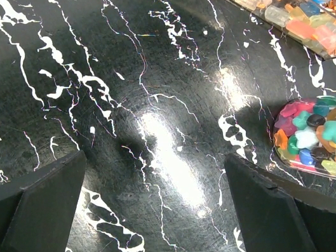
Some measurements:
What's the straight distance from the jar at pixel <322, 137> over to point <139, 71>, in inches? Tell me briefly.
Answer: Straight-line distance, the jar at pixel <322, 137> to point <139, 71>: 7.1 inches.
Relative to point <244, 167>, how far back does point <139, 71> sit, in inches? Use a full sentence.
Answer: Taking point <244, 167> as the reference, point <139, 71> is farther away by 4.9 inches.
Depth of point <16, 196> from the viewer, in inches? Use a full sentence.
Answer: Point <16, 196> is at a depth of 3.0 inches.
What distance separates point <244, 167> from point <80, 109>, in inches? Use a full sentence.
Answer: The estimated distance from point <80, 109> to point <244, 167> is 6.6 inches.
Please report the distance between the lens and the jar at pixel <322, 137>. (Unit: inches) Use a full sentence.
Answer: The estimated depth of the jar at pixel <322, 137> from the camera is 8.8 inches.
